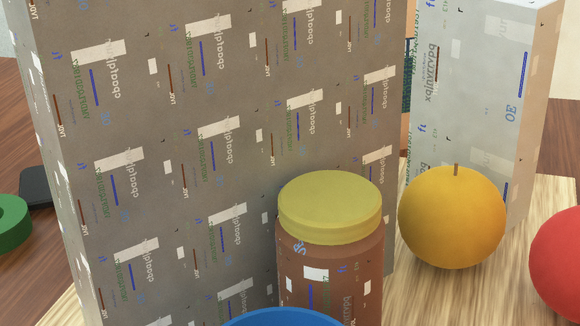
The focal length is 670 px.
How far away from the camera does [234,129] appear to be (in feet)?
1.18

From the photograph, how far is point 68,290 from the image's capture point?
0.49m

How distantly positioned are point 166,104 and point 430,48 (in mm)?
257

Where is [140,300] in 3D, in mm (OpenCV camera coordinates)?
(-82, 76, 371)

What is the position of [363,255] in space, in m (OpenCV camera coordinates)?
(0.039, 0.049, 0.361)

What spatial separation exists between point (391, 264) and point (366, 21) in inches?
7.53

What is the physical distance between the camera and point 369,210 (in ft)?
1.18

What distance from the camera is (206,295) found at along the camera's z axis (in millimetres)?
398

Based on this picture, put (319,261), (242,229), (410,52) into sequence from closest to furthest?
1. (319,261)
2. (242,229)
3. (410,52)

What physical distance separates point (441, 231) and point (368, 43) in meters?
0.15

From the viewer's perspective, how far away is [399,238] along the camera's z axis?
21.01 inches

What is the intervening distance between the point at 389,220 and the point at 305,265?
0.404ft

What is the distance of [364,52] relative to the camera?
0.39 metres

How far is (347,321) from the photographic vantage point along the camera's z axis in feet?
1.25

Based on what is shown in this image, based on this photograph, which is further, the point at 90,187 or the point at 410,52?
the point at 410,52

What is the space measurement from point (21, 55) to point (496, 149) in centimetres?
34.1

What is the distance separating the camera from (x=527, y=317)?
45.2 centimetres

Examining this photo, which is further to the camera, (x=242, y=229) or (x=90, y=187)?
(x=242, y=229)

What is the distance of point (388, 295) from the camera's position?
0.48m

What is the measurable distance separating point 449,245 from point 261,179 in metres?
0.15

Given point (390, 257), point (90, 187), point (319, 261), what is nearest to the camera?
point (90, 187)

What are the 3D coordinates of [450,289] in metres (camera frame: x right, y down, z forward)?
(0.114, 0.090, 0.480)

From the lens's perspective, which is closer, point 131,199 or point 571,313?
point 131,199
